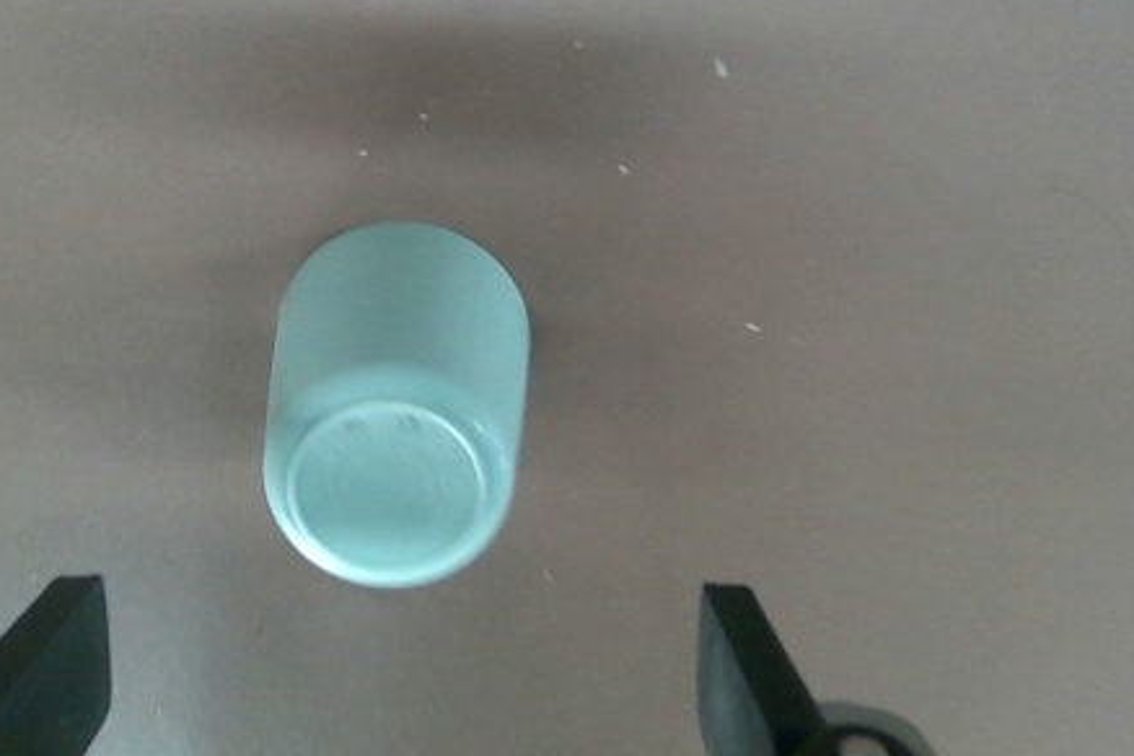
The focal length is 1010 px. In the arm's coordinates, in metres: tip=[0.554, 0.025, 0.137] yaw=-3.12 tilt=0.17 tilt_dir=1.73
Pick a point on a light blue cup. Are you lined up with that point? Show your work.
Light blue cup: at (397, 405)
Going straight down, the gripper lands at: (421, 441)
Gap right in the picture: about -0.005 m
Gap up in the picture: about 0.009 m
Picture right, in the arm's axes = (cos(yaw), sin(yaw)) = (cos(-3.12), sin(-3.12)) = (-1.000, -0.022)
Picture up, in the arm's axes = (-sin(yaw), cos(yaw)) = (0.022, -1.000)
Move = gap right * picture right + gap up * picture up = -0.005 * (-1.000, -0.022) + 0.009 * (0.022, -1.000) = (0.005, -0.009) m
New position = tip + move = (0.554, 0.025) + (0.005, -0.009) = (0.559, 0.016) m
Distance to move = sqrt(0.005^2 + (-0.009)^2) = 0.010 m
Lined up (within 0.02 m)? 0.010 < 0.02, so yes
